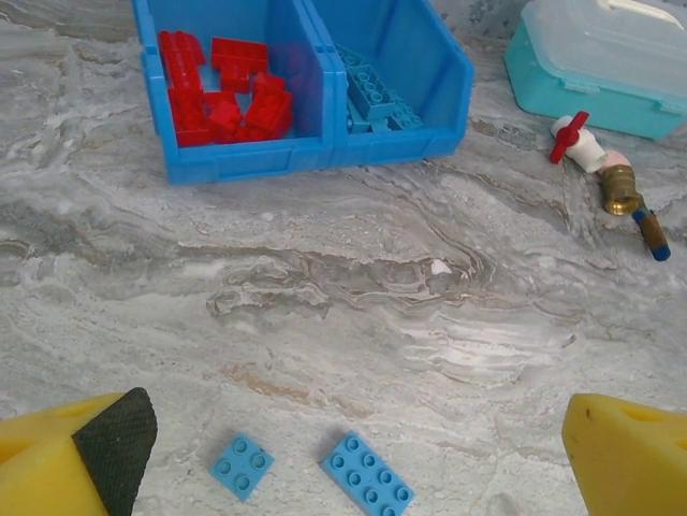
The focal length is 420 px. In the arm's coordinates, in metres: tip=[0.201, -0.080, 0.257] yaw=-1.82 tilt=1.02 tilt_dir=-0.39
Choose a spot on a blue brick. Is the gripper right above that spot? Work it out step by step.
Blue brick: at (244, 462)
Spot straight below the gripper: (277, 487)
Offset right in the image ≈ -0.025 m
Offset up in the image ≈ 0.013 m
Image right, in the arm's axes = (cos(yaw), sin(yaw)) = (cos(-1.82), sin(-1.82)) = (-0.247, -0.969)
Image up, in the arm's axes = (-sin(yaw), cos(yaw)) = (0.969, -0.247)
Move = offset right × image right + offset up × image up = -0.025 × (-0.247, -0.969) + 0.013 × (0.969, -0.247) = (0.019, 0.021) m
New position = tip + move = (0.201, -0.080) + (0.019, 0.021) = (0.220, -0.059) m
Distance to move = √(0.019² + 0.021²) = 0.028 m
Lined up (within 0.02 m)? 0.028 ≥ 0.02, so no
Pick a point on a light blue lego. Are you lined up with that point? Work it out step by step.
Light blue lego: at (368, 94)
Spot straight below the gripper: (277, 487)
Offset right in the image ≈ 0.058 m
Offset up in the image ≈ 0.375 m
Image right, in the arm's axes = (cos(yaw), sin(yaw)) = (cos(-1.82), sin(-1.82)) = (-0.247, -0.969)
Image up, in the arm's axes = (-sin(yaw), cos(yaw)) = (0.969, -0.247)
Move = offset right × image right + offset up × image up = 0.058 × (-0.247, -0.969) + 0.375 × (0.969, -0.247) = (0.349, -0.149) m
New position = tip + move = (0.201, -0.080) + (0.349, -0.149) = (0.550, -0.229) m
Distance to move = √(0.349² + (-0.149)²) = 0.379 m
Lined up (within 0.02 m)? 0.379 ≥ 0.02, so no
